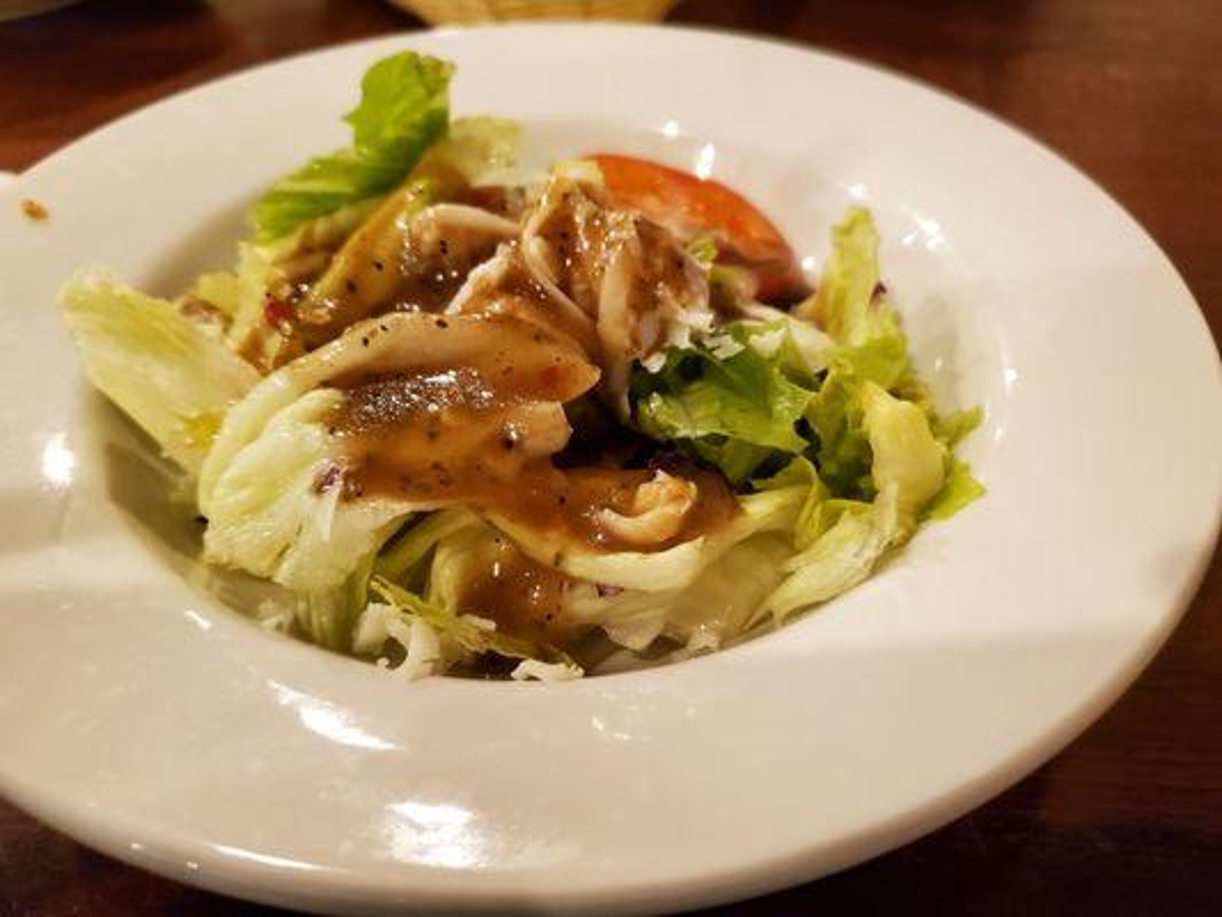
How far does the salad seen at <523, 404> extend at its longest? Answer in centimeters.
16.0

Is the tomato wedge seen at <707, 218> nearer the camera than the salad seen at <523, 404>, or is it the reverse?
salad

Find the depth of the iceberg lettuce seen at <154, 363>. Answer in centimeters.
32.3

